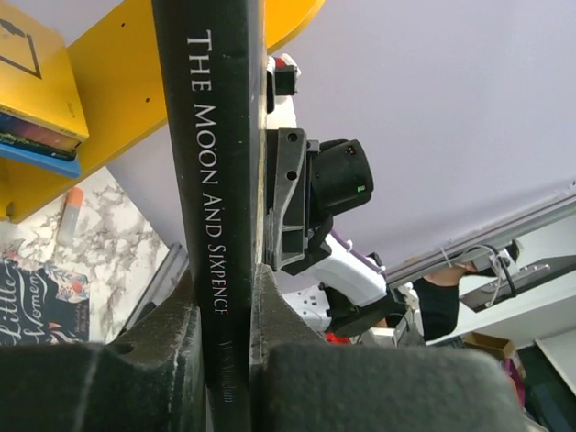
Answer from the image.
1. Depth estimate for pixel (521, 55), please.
27.6 in
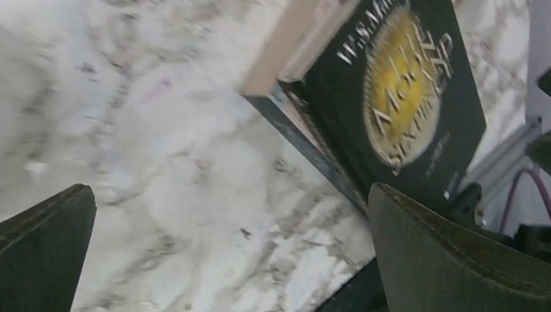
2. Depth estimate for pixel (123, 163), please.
8.3 in
